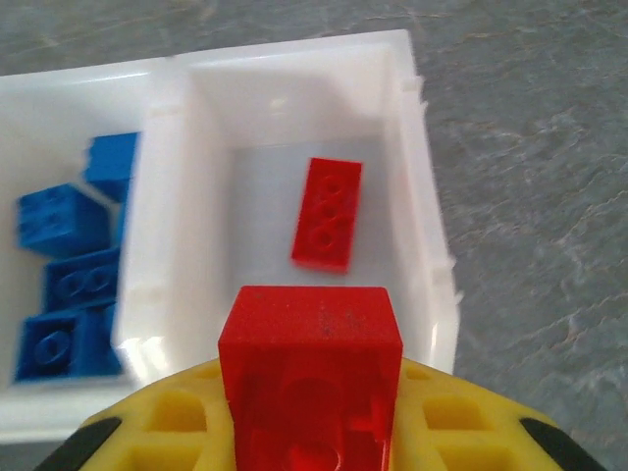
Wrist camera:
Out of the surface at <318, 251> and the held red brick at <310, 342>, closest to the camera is the held red brick at <310, 342>.
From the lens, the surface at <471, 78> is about 266mm away.
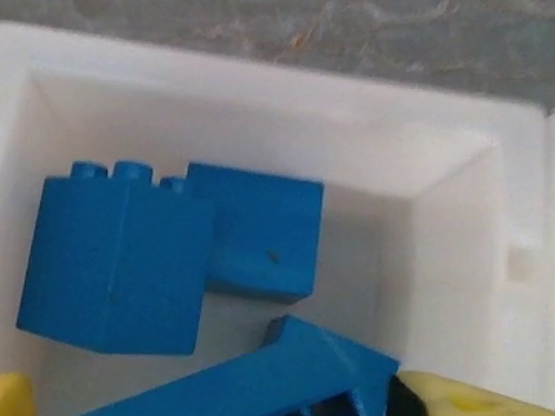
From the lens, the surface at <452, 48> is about 227mm away.
